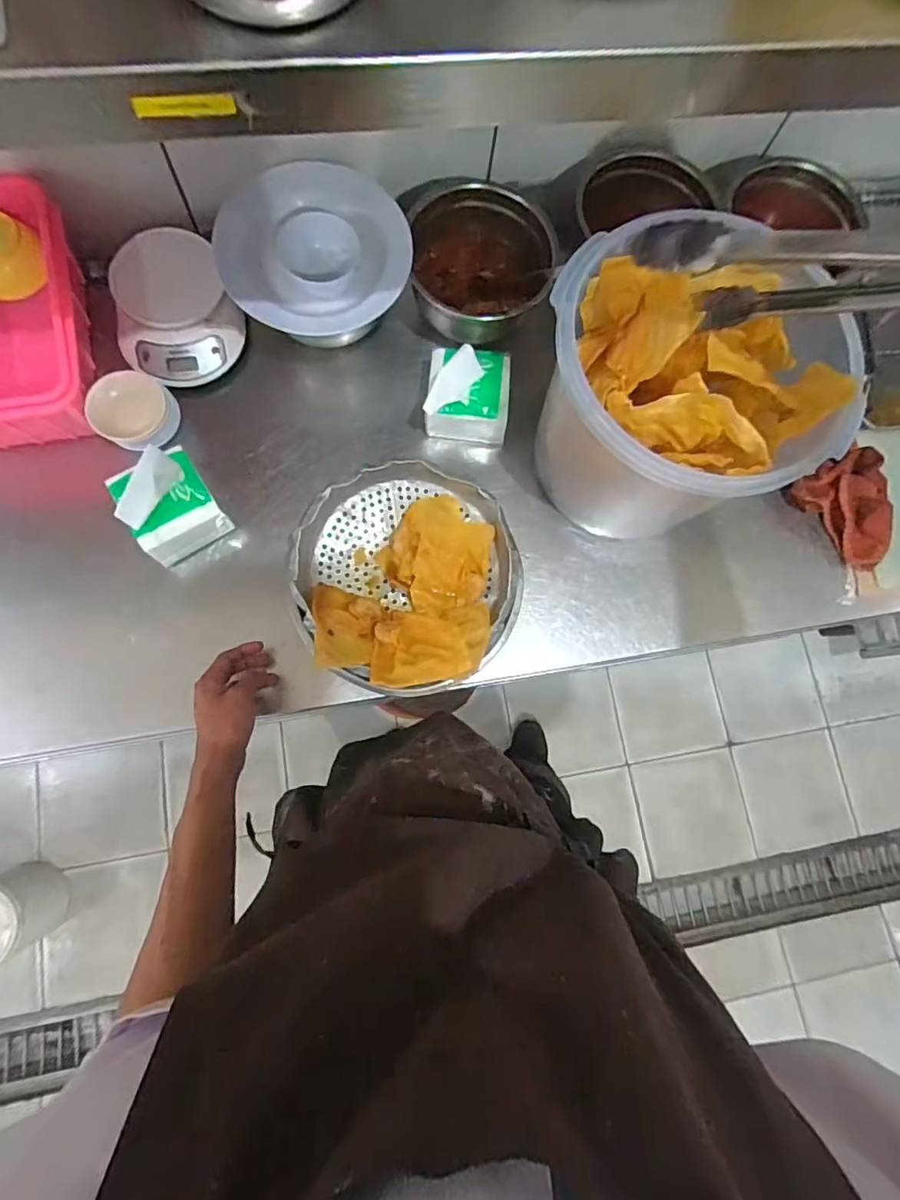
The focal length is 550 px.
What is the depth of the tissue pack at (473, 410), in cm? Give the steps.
Edges: (465, 344), (465, 443)
True span ~ 12.5 cm
Span in the image = 443 - 344 = 99 px
Depth = focal length * true span / span in the image = 550 * 12.5 / 99 = 69.4 cm
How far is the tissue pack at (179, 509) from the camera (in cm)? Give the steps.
Edges: (135, 466), (195, 554)
True span ~ 12.4 cm
Span in the image = sqrt((195 - 135)**2 + (554 - 466)**2) = 107 px
Depth = focal length * true span / span in the image = 550 * 12.4 / 107 = 63.7 cm
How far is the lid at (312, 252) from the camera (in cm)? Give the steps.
Edges: (213, 252), (412, 252)
True span ~ 23.6 cm
Span in the image = 412 - 213 = 199 px
Depth = focal length * true span / span in the image = 550 * 23.6 / 199 = 65.2 cm
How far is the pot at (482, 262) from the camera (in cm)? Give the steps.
Edges: (482, 181), (482, 345)
True span ~ 21.0 cm
Span in the image = 345 - 181 = 164 px
Depth = focal length * true span / span in the image = 550 * 21.0 / 164 = 70.4 cm
